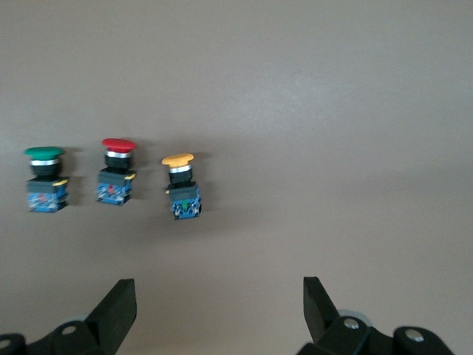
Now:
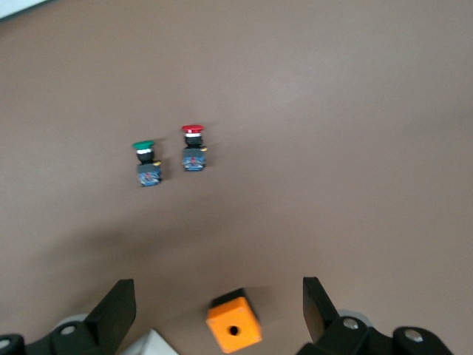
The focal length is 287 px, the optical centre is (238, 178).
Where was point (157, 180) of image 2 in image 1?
[55, 205]
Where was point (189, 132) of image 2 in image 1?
[112, 150]
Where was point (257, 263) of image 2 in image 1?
[178, 336]
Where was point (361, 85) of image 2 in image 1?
[354, 135]
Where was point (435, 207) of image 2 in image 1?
[413, 304]
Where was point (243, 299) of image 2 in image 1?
out of view
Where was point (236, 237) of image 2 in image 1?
[156, 297]
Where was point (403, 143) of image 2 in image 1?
[391, 219]
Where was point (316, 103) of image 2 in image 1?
[294, 147]
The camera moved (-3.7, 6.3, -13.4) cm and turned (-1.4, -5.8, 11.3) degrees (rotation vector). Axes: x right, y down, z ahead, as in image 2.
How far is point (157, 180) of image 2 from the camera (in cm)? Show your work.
In image 1: (55, 205)
Lens distortion: small
Without the rotation = (55, 205) rotated by (1.4, 5.8, -11.3) degrees = (101, 227)
Parallax in x = 101 − 157 = -56 px
Pixels from centre = 101 − 238 = -137 px
Depth = (focal length × move right − pixels from centre × move ahead) / parallax = (287 × (-3.7) − (-137) × (-13.4)) / (-56) = (-1061.9 − 1835.8) / (-56) = -2897.7 / (-56) = 51.7 cm
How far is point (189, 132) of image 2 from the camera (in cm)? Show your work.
In image 1: (112, 150)
Lens distortion: small
Without the rotation = (112, 150) rotated by (1.4, 5.8, -11.3) degrees = (141, 166)
Parallax in x = 141 − 189 = -48 px
Pixels from centre = 141 − 238 = -97 px
Depth = (focal length × move right − pixels from centre × move ahead) / parallax = (287 × (-3.7) − (-97) × (-13.4)) / (-48) = (-1061.9 − 1299.8) / (-48) = -2361.7 / (-48) = 49.2 cm
